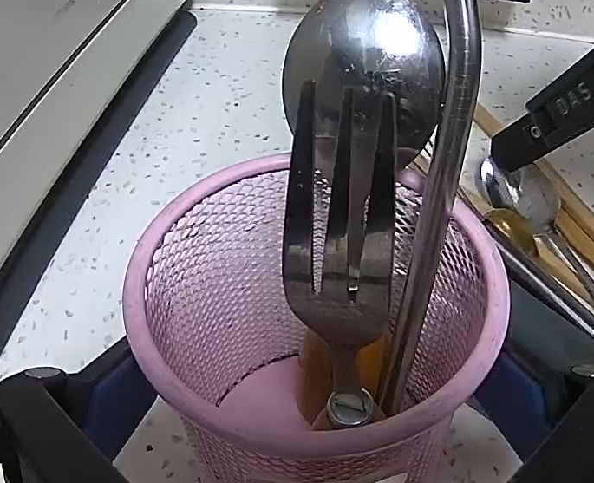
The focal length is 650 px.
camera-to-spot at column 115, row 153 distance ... 32.8 cm
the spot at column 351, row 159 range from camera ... 12.2 cm
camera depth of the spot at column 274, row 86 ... 36.8 cm
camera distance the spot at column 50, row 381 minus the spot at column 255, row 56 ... -28.9 cm
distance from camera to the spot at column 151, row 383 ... 12.1 cm
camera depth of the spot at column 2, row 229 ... 24.4 cm
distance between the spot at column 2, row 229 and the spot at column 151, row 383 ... 15.6 cm
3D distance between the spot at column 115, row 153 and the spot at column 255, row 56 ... 11.7 cm
